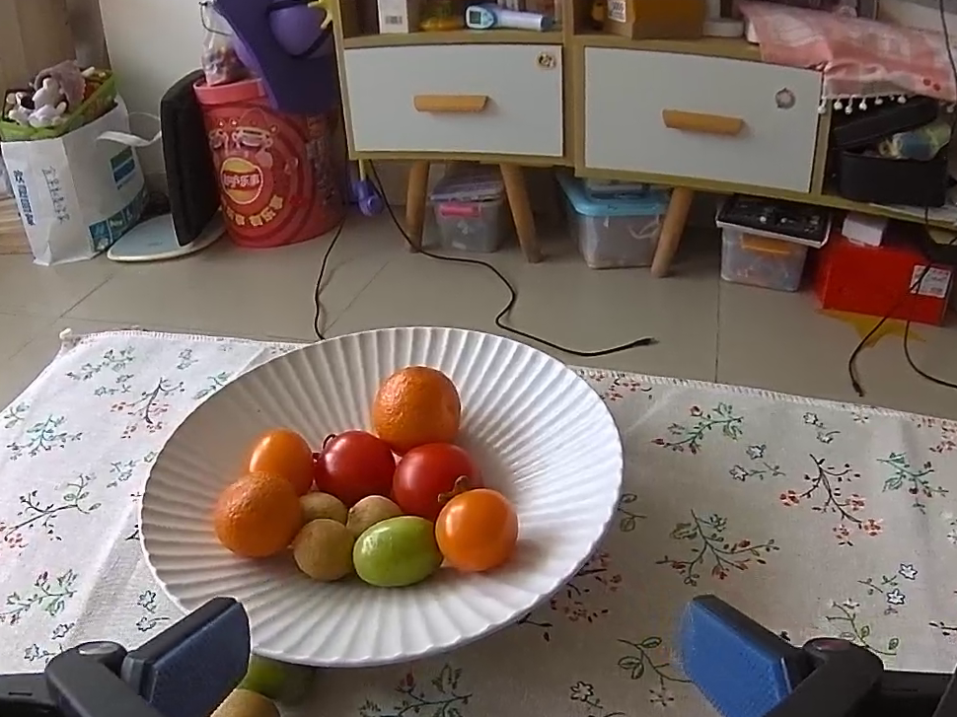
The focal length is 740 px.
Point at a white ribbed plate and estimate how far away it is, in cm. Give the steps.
Pixel: (539, 434)
Endpoints: (145, 553), (620, 439)
Size in pixels = √((620 - 145)² + (553 - 439)²) = 488 px
Physical size ≈ 19.9 cm
Depth = focal length · physical size / size in pixels = 740 · 19.9 / 488 = 30.2 cm
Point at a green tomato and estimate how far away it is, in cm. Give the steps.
Pixel: (397, 554)
Endpoints: (355, 564), (435, 543)
Size in pixels = √((435 - 355)² + (564 - 543)²) = 83 px
Physical size ≈ 3.2 cm
Depth = focal length · physical size / size in pixels = 740 · 3.2 / 83 = 28.5 cm
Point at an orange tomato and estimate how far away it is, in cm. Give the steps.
Pixel: (478, 528)
Endpoints: (435, 530), (517, 530)
Size in pixels = 517 - 435 = 82 px
Physical size ≈ 3.0 cm
Depth = focal length · physical size / size in pixels = 740 · 3.0 / 82 = 27.1 cm
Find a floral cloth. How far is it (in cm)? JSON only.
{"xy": [922, 540], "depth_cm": 29.7}
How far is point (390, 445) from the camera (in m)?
0.327
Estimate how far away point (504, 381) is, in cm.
35.6
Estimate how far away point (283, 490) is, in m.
0.283
